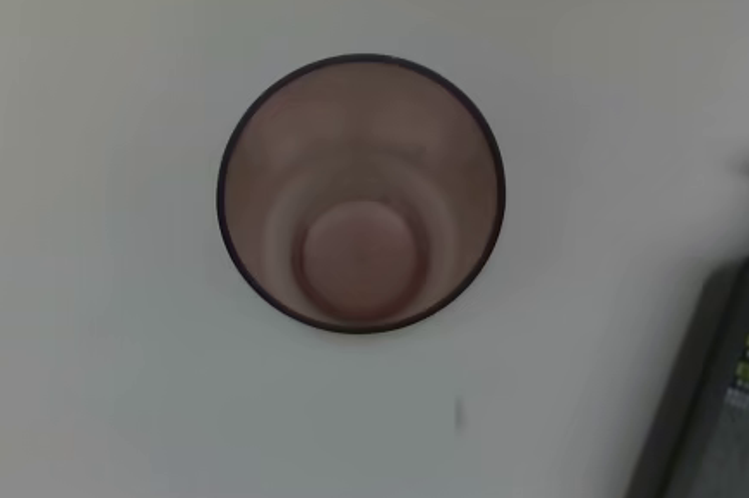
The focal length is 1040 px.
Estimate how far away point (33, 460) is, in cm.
35.6
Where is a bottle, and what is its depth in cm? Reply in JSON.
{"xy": [744, 426], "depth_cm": 30.2}
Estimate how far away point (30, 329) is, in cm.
35.8
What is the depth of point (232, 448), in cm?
35.1
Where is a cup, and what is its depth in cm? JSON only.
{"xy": [363, 192], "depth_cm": 35.2}
